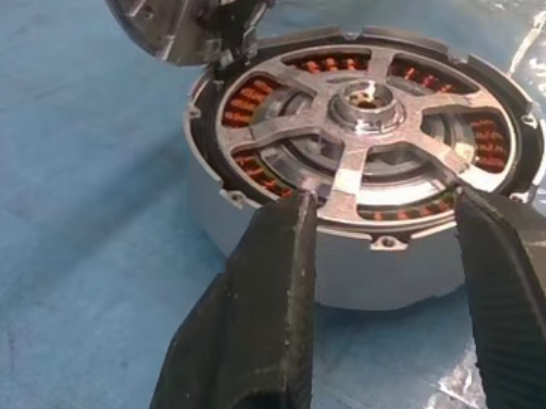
Between the point at (446, 366) and the point at (24, 106), the more distant from the lens is the point at (24, 106).
Between the point at (266, 406) and the spoked rotor at (357, 135), the more distant from the lens is the spoked rotor at (357, 135).
Between the point at (349, 324) and the point at (266, 47), the more distant from the lens is the point at (266, 47).
In camera coordinates, the point at (44, 273) has a depth of 158 millimetres.
The point at (118, 188) sits 181 millimetres from the camera.
